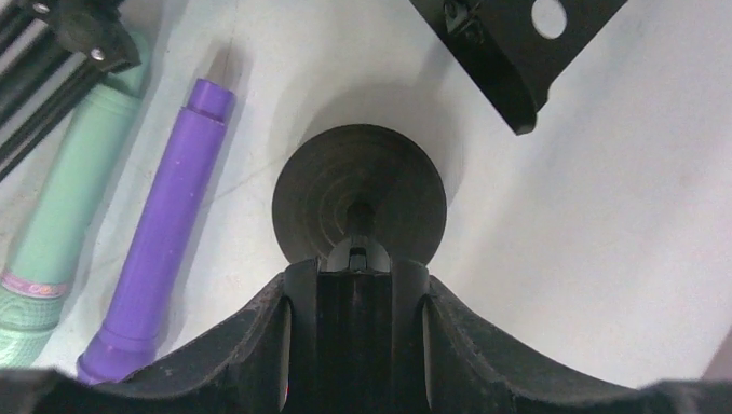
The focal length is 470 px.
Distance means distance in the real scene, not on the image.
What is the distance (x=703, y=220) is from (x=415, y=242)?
23.0 centimetres

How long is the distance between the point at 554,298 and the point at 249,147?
9.93 inches

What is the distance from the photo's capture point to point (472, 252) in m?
0.343

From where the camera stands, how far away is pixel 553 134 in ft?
1.094

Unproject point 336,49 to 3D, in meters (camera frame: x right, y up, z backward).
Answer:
(-0.020, 0.104, -0.311)

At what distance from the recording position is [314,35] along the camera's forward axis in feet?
1.012

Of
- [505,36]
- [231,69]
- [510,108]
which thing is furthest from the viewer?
[231,69]

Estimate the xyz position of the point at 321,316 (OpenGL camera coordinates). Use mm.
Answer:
(-12, -30, -125)

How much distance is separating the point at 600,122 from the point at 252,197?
253mm

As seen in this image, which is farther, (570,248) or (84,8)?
(570,248)

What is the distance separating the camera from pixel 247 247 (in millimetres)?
328

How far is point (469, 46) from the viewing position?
0.670 ft

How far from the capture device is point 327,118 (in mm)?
318

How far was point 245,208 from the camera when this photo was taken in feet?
1.061

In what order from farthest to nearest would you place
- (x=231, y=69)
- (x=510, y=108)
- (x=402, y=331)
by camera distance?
(x=231, y=69) → (x=510, y=108) → (x=402, y=331)

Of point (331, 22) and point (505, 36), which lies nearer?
point (505, 36)

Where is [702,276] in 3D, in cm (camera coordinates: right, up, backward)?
(26.5, -5.5, -36.3)

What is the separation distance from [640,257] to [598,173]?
77mm

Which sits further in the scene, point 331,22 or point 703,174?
point 703,174

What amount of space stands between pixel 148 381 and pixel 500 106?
193mm

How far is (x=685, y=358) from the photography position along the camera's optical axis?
1.226 feet

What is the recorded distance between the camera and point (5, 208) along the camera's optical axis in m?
0.310
